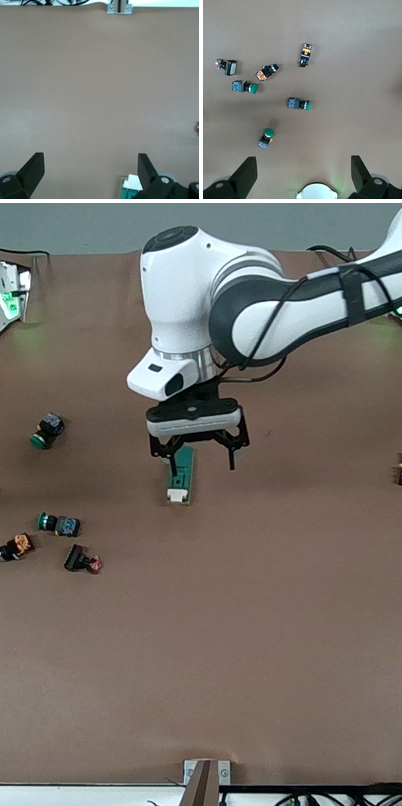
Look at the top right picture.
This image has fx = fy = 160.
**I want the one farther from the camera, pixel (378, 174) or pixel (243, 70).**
pixel (378, 174)

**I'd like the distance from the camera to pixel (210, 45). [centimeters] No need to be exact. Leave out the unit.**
56

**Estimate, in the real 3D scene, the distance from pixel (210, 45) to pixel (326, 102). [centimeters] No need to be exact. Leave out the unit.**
44

